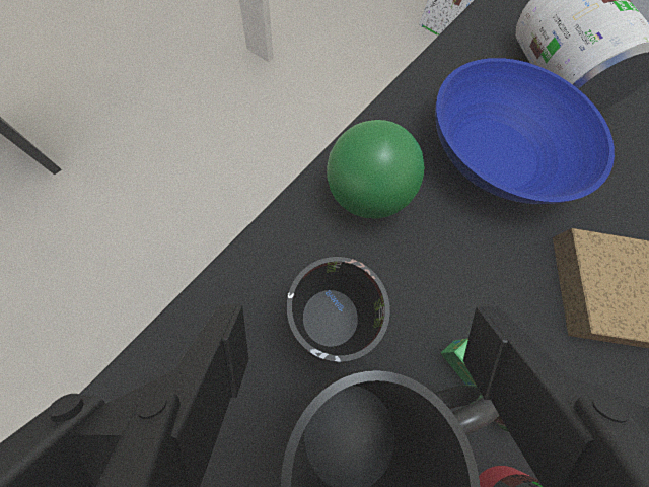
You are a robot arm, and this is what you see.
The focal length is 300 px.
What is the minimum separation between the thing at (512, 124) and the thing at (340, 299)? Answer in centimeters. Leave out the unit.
11.1
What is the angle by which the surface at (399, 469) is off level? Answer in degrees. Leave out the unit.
81
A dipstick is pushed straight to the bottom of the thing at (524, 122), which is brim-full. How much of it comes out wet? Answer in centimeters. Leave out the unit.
3.6
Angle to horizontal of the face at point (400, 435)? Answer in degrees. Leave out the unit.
80
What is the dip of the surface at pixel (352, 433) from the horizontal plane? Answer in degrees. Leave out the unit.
0
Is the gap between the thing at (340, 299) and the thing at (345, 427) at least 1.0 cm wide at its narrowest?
no
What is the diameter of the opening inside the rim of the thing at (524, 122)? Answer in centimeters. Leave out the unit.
13.3
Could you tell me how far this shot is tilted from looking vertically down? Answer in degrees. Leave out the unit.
22
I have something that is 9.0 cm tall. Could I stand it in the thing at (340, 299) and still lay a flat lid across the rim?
no
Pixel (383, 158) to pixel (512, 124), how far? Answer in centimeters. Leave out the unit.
18.1
